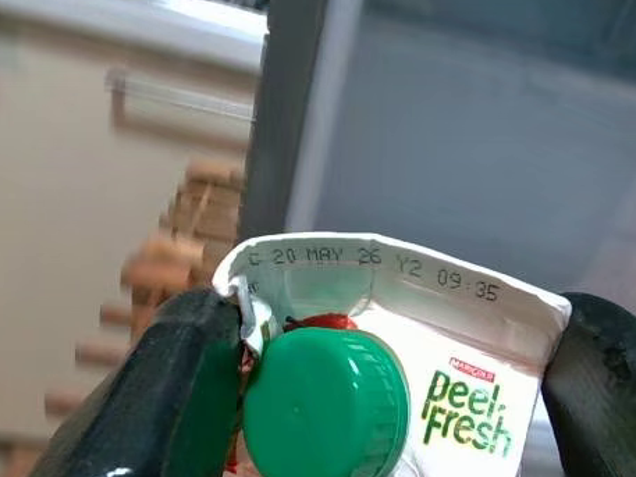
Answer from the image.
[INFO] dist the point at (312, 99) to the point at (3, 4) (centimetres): 54.6
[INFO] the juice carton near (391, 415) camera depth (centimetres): 8.3
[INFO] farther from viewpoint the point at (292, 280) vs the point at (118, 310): point at (118, 310)
